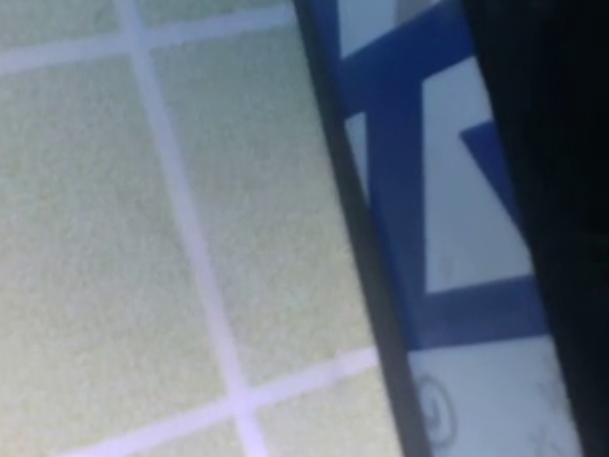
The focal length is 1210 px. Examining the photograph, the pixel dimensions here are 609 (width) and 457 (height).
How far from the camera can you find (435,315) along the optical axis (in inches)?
5.90

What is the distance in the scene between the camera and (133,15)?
5.93 inches

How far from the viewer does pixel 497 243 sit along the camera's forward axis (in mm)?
136

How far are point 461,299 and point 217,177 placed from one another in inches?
1.34

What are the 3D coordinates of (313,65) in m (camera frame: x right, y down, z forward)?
(0.001, -0.021, 0.160)

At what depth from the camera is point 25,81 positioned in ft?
0.472

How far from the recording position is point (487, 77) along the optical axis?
13.3cm

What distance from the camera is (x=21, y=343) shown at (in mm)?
139

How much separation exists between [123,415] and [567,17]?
6.8cm

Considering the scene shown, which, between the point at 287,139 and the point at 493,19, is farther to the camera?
the point at 287,139

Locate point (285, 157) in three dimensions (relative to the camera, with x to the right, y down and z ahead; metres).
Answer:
(-0.002, -0.009, 0.157)

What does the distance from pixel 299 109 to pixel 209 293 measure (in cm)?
2.8

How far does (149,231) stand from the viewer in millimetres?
147

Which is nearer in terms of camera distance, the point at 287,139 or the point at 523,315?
the point at 523,315

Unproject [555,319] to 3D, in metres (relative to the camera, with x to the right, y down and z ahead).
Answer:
(0.027, 0.010, 0.130)

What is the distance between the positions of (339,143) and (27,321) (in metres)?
0.047

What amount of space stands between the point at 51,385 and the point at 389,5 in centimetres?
5.9

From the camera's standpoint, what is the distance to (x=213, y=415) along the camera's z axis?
14.7 cm

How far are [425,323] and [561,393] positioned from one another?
0.026 metres

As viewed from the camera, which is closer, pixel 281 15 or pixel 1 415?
pixel 1 415

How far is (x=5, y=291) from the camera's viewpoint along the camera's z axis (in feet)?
0.456
